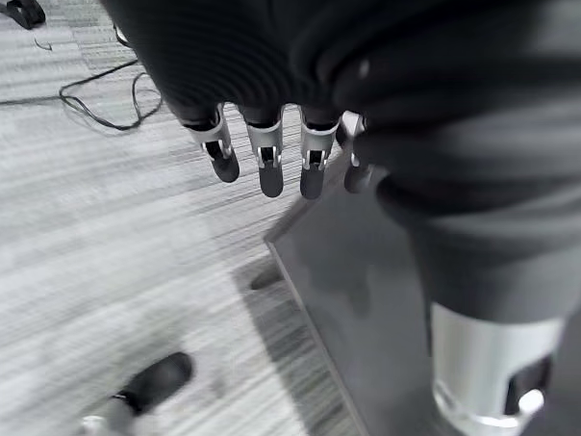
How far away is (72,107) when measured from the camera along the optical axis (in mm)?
639

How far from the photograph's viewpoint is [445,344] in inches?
3.43

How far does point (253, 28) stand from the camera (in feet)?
0.220

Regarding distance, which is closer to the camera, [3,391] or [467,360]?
[467,360]

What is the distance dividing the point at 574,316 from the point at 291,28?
9.06 inches

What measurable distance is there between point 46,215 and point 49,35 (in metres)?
0.409

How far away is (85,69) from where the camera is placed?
26.53 inches

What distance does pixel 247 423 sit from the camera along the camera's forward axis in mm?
529

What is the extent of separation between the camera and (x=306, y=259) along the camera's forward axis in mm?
422

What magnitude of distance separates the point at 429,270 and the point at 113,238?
0.622m

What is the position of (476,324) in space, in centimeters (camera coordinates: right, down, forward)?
(4.9, 2.8, 7.6)

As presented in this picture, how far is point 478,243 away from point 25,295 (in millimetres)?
662

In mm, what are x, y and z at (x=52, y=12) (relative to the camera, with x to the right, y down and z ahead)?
(-524, -453, 691)

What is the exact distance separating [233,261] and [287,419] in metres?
0.323

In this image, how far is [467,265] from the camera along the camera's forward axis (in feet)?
0.220

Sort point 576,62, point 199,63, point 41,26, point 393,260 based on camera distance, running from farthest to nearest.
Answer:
point 41,26 > point 393,260 > point 199,63 > point 576,62

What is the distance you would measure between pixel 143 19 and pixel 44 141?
0.700 metres

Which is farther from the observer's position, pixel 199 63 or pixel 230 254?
pixel 230 254

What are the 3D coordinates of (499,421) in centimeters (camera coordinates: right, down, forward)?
(6.4, 6.2, 8.6)

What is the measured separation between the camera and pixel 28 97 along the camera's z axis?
61.6 cm

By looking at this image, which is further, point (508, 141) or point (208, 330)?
point (208, 330)

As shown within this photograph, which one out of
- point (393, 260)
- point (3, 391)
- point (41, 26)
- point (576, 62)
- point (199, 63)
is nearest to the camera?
point (576, 62)

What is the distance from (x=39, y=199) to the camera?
56.3cm
